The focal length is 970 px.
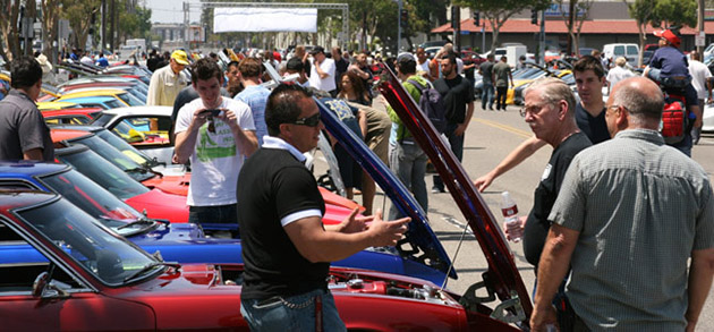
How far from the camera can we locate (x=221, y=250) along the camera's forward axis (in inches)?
237

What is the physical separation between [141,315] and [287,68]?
961cm

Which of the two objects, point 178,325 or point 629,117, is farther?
point 178,325

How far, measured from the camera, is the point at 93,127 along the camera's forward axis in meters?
9.90

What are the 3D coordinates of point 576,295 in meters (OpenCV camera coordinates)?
(0.90, 0.53, 4.02)

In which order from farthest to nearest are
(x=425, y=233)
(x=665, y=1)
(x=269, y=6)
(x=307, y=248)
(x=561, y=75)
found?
(x=665, y=1) → (x=269, y=6) → (x=561, y=75) → (x=425, y=233) → (x=307, y=248)

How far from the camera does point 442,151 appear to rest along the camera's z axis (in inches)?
186

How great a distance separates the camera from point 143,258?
209 inches

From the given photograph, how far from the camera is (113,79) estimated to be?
20000 millimetres

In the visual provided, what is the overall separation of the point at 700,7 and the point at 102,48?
4017cm

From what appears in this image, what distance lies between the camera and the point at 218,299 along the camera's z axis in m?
4.72

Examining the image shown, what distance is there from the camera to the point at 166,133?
42.2 feet

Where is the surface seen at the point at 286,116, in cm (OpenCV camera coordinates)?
(-29, -20, 398)

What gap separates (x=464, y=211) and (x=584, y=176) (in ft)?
3.28

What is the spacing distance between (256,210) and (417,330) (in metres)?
1.38

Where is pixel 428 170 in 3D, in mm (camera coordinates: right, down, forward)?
(1099, 69, 14867)

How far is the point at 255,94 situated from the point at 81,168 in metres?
1.71

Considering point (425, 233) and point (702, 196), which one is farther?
point (425, 233)

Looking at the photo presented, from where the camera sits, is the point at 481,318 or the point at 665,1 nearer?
the point at 481,318

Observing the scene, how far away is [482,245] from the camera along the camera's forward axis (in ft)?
15.5

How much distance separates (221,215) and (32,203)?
217cm

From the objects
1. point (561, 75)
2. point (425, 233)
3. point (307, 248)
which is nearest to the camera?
point (307, 248)

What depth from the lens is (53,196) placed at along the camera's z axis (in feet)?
17.3
